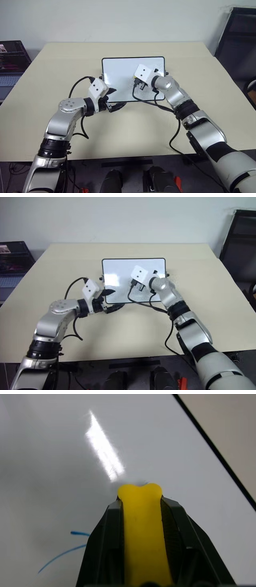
Operator: Let me know the depth of the spot at pixel (148, 511). (in mm) Roughly is fine.
Robot: 91 mm
Operator: Report the depth value at the eraser at (140, 531). (in mm) Roughly is fine.
Robot: 85 mm
Operator: Is the separation between the spot at pixel (167, 575) and the camera under 200 mm? Reply YES or NO.
Robot: YES
